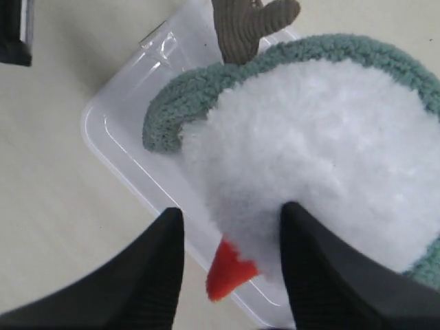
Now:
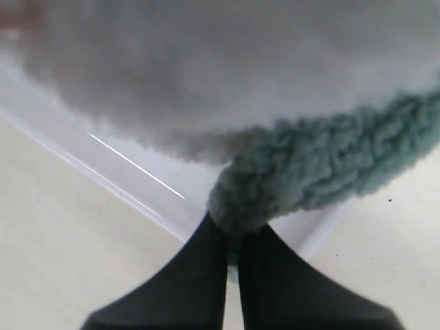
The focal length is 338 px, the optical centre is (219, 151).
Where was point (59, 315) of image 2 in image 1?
out of view
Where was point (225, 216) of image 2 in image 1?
on the gripper
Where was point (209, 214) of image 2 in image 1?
on the gripper
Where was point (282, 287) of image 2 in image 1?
on the gripper
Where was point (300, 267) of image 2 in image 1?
on the gripper
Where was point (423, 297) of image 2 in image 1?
out of view
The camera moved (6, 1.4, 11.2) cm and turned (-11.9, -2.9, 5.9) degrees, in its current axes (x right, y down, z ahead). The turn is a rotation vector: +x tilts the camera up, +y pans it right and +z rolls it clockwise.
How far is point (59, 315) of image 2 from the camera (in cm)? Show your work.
In image 1: out of view, so can't triangulate
Estimated depth ≈ 22.0 cm
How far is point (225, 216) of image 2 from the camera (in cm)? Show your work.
In image 1: it moves with the camera, so can't triangulate
Estimated depth ≈ 10.4 cm
